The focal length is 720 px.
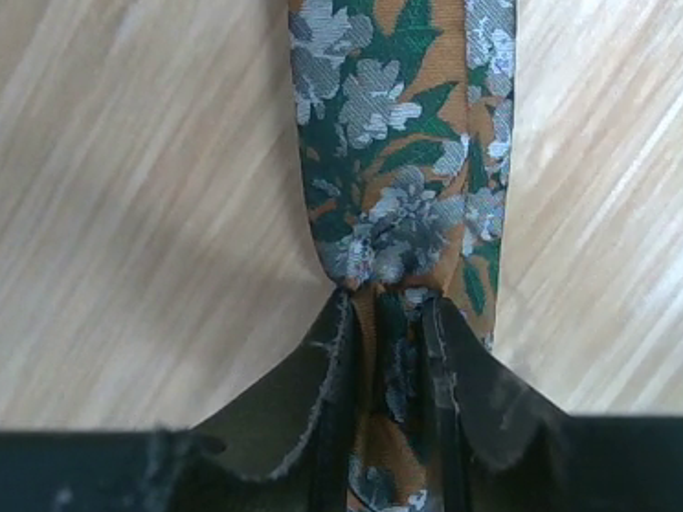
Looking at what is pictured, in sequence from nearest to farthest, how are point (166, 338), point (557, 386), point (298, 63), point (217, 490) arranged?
point (217, 490)
point (298, 63)
point (166, 338)
point (557, 386)

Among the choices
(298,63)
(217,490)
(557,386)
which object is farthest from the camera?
(557,386)

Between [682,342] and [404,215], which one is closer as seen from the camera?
[404,215]

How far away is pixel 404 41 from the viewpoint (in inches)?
4.71

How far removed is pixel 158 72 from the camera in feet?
0.423

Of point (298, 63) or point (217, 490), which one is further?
point (298, 63)

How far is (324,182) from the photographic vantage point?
13.1 cm

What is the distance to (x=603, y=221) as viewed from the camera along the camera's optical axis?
15.9 centimetres

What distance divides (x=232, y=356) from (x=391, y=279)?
0.041 metres

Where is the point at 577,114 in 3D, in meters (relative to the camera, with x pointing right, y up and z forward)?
(0.050, 0.030, 0.147)

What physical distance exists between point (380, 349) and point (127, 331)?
5.1 centimetres

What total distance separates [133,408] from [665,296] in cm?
12.5

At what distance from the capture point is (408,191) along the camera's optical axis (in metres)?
0.131

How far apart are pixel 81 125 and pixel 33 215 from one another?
0.019 m

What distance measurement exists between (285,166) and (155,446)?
0.109m

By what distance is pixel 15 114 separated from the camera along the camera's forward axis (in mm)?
128

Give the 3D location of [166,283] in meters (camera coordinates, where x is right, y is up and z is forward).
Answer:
(-0.034, -0.005, 0.147)

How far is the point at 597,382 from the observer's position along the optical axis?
179 millimetres

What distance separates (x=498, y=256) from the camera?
146 mm

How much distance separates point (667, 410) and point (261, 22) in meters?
0.143

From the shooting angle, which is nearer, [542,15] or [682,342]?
[542,15]

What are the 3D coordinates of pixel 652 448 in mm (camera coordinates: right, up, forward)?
(14, -9, 33)

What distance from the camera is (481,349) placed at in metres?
0.104
